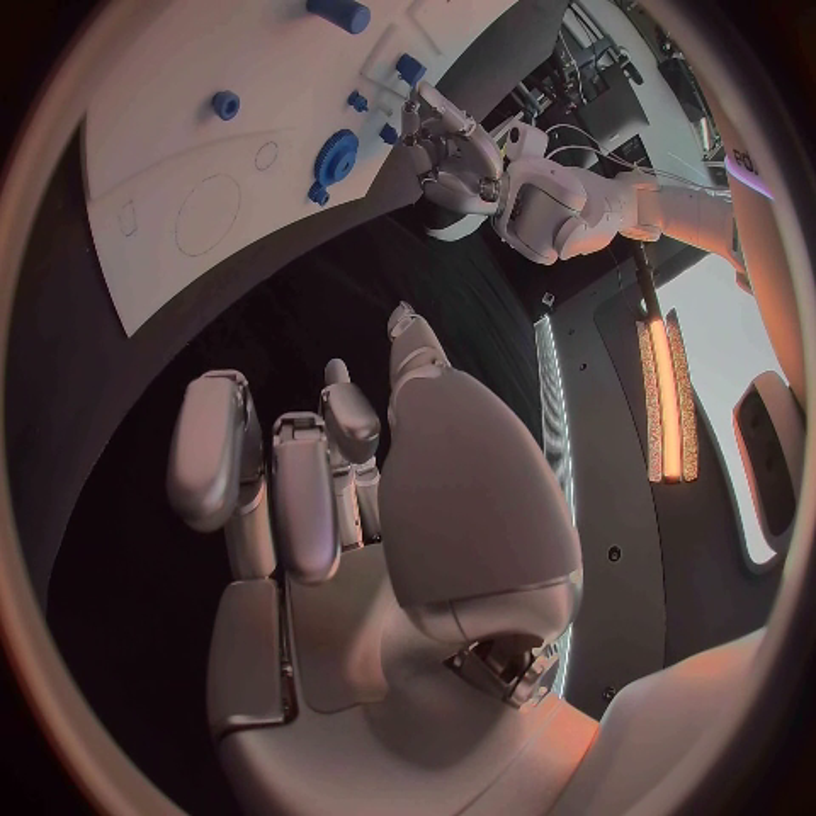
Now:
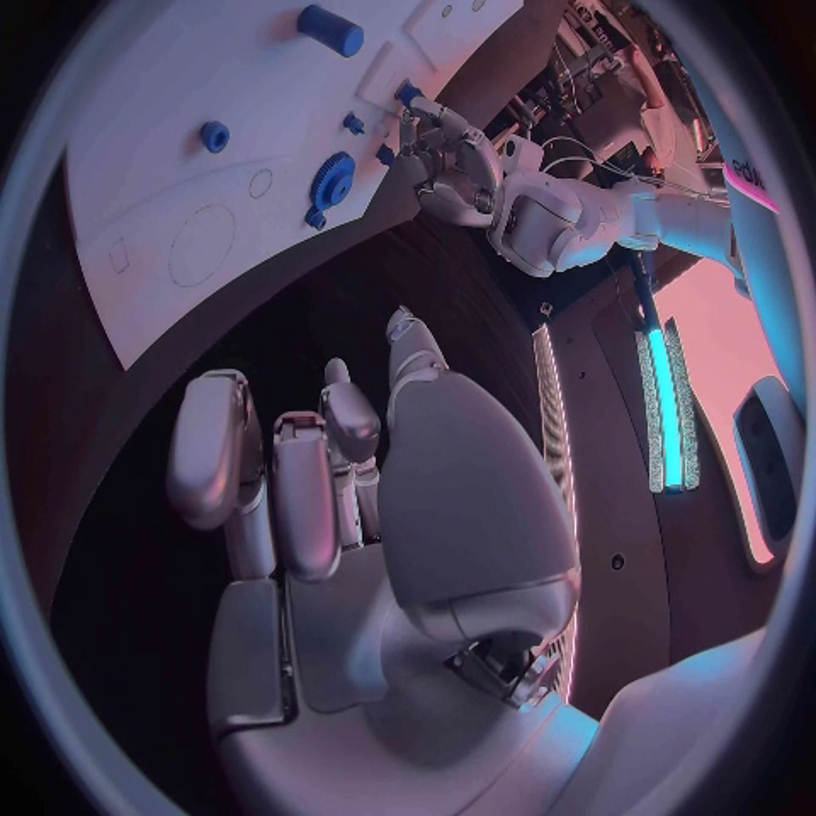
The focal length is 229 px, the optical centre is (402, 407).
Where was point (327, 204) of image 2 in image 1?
[330, 180]
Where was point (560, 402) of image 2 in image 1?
[560, 391]
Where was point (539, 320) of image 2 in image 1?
[541, 310]
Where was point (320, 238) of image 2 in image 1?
[323, 215]
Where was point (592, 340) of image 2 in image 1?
[594, 332]
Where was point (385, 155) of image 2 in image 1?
[388, 134]
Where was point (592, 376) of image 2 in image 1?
[593, 368]
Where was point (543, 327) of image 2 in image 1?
[545, 317]
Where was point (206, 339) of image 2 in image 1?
[209, 311]
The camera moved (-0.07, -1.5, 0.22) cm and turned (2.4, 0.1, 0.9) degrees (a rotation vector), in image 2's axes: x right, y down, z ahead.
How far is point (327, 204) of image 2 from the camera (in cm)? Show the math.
Match in image 1: (330, 180)
Lens distortion: too large to triangulate
Depth by eye: about 22.0 cm
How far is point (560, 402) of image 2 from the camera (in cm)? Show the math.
Match in image 1: (560, 391)
Lens distortion: too large to triangulate
Depth by eye: about 161.2 cm
